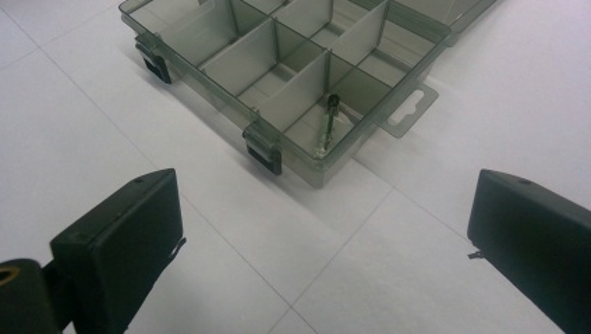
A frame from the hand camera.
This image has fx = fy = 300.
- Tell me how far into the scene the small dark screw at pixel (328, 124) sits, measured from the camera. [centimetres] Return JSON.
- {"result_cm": 20.1}
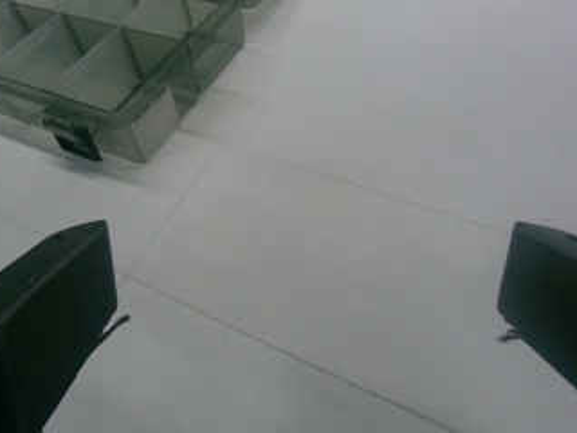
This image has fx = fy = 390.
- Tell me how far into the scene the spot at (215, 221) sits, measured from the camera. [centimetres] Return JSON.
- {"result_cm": 19.7}
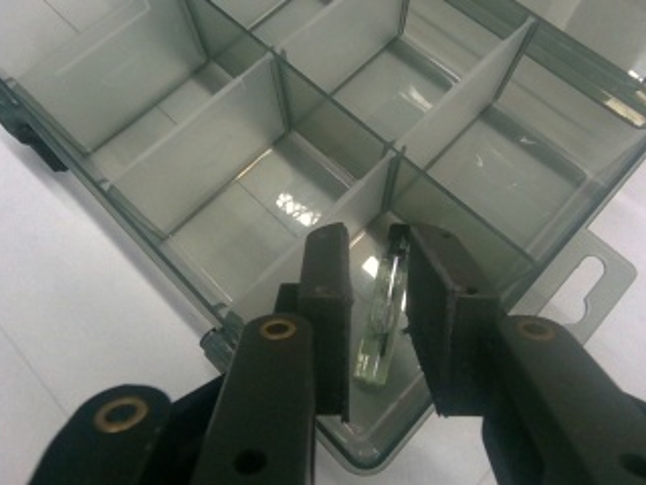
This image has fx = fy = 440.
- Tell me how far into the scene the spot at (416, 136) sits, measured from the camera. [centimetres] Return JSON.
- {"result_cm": 12.3}
